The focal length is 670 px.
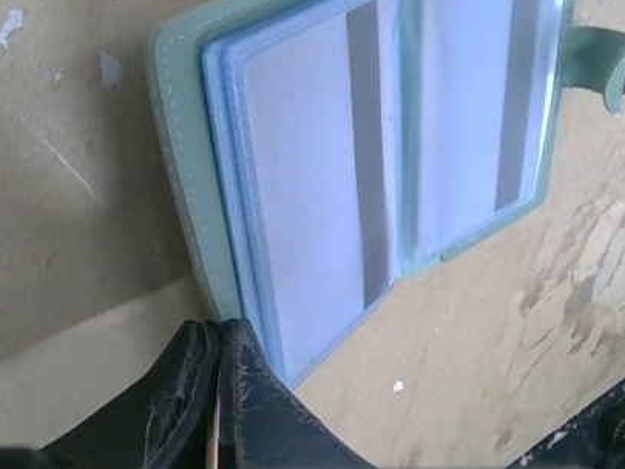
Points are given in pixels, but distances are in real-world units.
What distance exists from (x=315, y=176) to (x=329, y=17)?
3.5 cm

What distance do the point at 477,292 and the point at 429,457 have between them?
3.08 inches

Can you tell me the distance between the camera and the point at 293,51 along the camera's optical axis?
0.137m

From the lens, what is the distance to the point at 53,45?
12.4 centimetres

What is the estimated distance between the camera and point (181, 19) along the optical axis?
12.6cm

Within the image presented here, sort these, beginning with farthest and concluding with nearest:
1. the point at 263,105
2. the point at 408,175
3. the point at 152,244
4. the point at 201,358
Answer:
the point at 408,175, the point at 152,244, the point at 263,105, the point at 201,358

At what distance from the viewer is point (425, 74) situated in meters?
0.178

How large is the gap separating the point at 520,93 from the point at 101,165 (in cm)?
13.7

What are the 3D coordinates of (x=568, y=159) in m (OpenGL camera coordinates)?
(0.100, 0.029, -0.269)

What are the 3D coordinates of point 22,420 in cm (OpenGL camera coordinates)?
(-6.8, -4.3, -15.0)

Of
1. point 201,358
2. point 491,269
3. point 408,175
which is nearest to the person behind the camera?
point 201,358

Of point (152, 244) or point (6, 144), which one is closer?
point (6, 144)

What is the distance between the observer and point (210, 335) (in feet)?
0.415

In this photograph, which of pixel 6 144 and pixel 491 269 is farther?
pixel 491 269

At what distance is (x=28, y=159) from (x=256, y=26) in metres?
0.053

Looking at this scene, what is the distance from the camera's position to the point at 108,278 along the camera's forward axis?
151 mm

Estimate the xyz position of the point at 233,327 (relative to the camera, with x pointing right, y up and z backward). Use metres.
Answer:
(-0.016, -0.019, -0.132)

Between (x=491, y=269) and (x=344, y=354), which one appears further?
(x=491, y=269)

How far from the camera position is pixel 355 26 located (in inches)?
5.89

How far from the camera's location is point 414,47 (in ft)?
0.561

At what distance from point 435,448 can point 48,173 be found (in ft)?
0.703

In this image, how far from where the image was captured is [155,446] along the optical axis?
0.251 ft

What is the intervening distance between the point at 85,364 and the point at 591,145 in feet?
0.713
